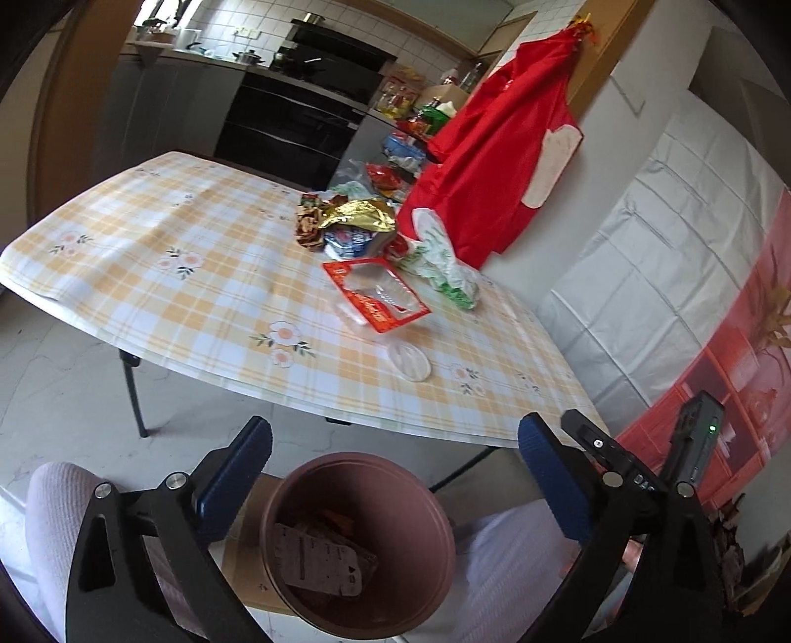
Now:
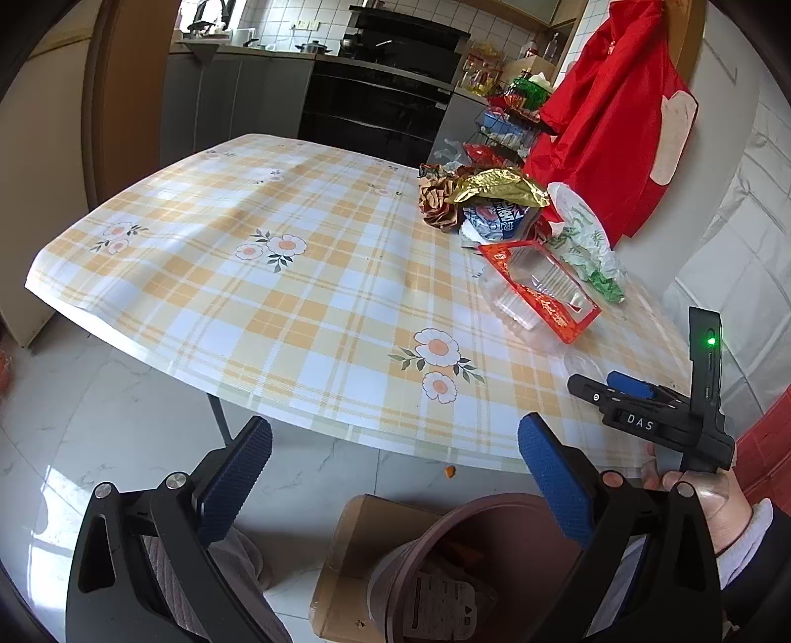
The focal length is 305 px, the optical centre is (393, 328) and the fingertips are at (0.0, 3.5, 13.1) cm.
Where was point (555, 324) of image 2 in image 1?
[374, 320]
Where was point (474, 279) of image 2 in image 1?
[324, 287]
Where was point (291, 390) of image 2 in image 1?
[188, 354]
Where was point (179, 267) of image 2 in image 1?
[118, 272]
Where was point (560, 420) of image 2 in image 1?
[377, 388]
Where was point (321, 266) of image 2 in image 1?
[212, 276]
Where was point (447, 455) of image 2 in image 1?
[283, 400]
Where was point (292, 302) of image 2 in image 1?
[191, 300]
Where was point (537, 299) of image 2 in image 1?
[362, 302]
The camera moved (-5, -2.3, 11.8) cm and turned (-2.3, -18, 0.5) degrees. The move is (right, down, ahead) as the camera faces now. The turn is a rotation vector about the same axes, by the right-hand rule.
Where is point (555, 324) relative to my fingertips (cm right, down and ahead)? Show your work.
Match in image 1: (374, 320)
Lens distortion: too large to triangulate
Depth ≈ 24.1 cm
Right of the camera ≈ 14.3 cm
Down from the camera ≈ -0.3 cm
Offset = (right, down, depth) − fingertips = (14.3, -0.3, 24.1) − (0.0, 3.5, 13.1) = (14.3, -3.8, 11.0) cm
Between the fingers? no
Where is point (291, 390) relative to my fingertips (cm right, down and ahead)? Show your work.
Match in image 1: (188, 354)
Lens distortion: large, but it has little effect on this depth
Without the rotation = (188, 354) rotated by (2.3, 18, -0.5) degrees = (307, 340)
Parallax in y = 340 − 390 = -50 px
Pixels from centre = 340 − 328 = 12 px
Depth = (focal length × move down − pixels from centre × move ahead) ÷ parallax = (305 × (-2.3) − 12 × 11.8) ÷ (-50) = (-701.5 − 141.6) ÷ (-50) = -843.1 ÷ (-50) = 16.9 cm
Right of the camera ≈ -5.9 cm
Down from the camera ≈ 3.6 cm
Offset = (right, down, depth) − fingertips = (-5.9, 3.6, 16.9) − (0.0, 3.5, 13.1) = (-5.9, 0.1, 3.8) cm
Between the fingers? no
